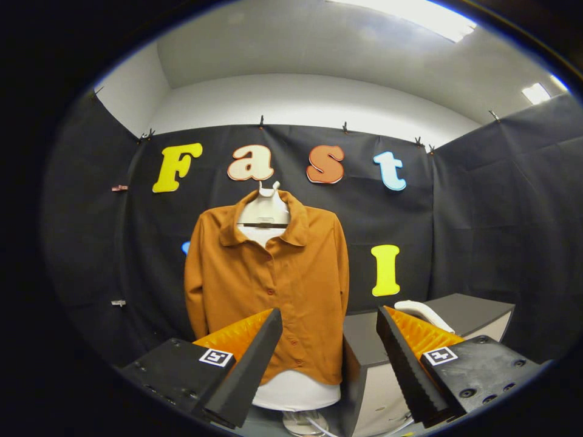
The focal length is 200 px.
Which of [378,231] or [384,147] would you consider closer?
[378,231]

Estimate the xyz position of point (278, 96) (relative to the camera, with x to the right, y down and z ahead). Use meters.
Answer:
(-0.193, -1.316, 1.542)

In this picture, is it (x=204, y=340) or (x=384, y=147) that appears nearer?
(x=204, y=340)

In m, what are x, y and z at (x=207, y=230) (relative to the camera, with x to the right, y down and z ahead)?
(-0.226, 0.035, 0.498)

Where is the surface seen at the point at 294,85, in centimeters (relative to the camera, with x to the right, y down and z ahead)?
(-6.3, -154.9, 160.0)

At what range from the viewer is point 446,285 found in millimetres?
859

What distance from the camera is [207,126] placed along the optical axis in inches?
39.05

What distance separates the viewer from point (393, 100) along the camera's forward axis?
1722mm

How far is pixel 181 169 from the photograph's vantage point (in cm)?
90.1

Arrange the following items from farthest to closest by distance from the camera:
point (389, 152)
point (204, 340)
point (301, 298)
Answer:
point (389, 152), point (301, 298), point (204, 340)

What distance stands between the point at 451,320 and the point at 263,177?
99.7 centimetres

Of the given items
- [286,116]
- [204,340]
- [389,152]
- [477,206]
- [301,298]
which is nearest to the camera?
[204,340]

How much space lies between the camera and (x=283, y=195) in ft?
1.843

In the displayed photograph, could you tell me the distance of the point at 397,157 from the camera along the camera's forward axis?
1.086 meters

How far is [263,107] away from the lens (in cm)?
148.9

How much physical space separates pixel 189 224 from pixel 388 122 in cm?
195.8

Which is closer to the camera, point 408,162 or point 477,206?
point 477,206

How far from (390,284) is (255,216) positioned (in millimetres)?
850

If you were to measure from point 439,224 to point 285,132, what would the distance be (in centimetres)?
112.7

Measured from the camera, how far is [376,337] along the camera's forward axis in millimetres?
377

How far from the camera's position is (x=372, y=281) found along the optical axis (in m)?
0.920

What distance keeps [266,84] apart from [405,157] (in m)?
1.596

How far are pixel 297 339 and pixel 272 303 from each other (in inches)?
5.00
